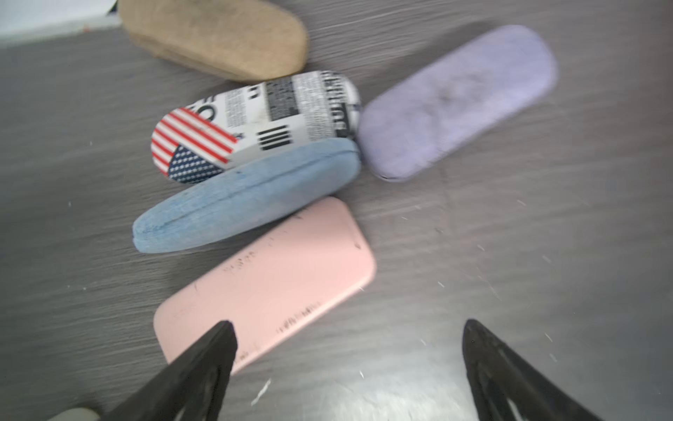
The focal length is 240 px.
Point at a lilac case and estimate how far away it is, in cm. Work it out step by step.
Position in the image: (491, 78)
Endpoints: (364, 155), (545, 44)
Span in pixels = sqrt((545 - 364)**2 + (155 - 44)**2) = 212 px
Real span ~ 15.6 cm
Distance = focal length * real span / span in pixels = 240 * 15.6 / 212 = 17.7 cm
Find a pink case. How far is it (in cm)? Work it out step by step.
Position in the image: (309, 264)
Endpoints: (166, 359), (359, 230)
Span in pixels = sqrt((359 - 166)**2 + (359 - 230)**2) = 232 px
Real span ~ 15.7 cm
Distance = focal length * real span / span in pixels = 240 * 15.7 / 232 = 16.2 cm
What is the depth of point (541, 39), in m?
0.21
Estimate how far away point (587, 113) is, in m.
0.20
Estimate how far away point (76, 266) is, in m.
0.20
